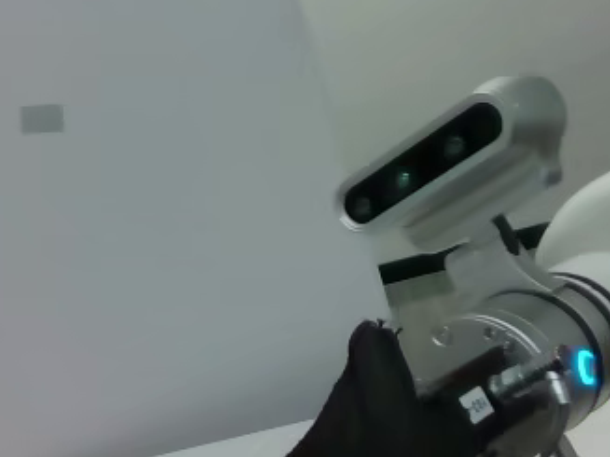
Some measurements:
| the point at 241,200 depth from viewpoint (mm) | 818 |
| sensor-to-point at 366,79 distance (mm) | 2452 |
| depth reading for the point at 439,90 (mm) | 2471 |
